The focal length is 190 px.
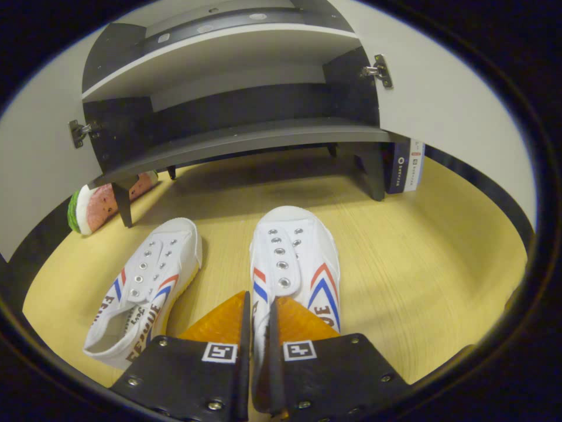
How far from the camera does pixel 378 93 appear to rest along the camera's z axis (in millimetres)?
181

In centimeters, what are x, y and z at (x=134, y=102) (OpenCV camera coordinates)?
(-35.0, -31.9, 27.7)

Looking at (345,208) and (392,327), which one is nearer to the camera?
(392,327)

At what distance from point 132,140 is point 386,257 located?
54.0cm

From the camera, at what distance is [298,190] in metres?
0.35

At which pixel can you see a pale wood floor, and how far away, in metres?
[408,246], 0.201 metres

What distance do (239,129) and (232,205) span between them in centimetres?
17.0

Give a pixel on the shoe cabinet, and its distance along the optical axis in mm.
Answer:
(244, 138), 218 mm

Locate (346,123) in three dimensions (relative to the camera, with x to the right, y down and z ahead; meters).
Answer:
(0.117, -0.169, 0.275)

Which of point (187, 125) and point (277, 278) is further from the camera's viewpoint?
point (187, 125)

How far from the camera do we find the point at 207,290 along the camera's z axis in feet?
0.59

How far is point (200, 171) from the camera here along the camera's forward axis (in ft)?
1.67

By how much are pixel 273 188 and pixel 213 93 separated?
12.88 inches

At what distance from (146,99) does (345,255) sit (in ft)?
2.01

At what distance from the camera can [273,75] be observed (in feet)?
1.15

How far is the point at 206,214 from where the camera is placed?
1.023ft

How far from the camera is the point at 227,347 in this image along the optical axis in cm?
6.2

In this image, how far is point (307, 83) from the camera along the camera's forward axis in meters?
0.37
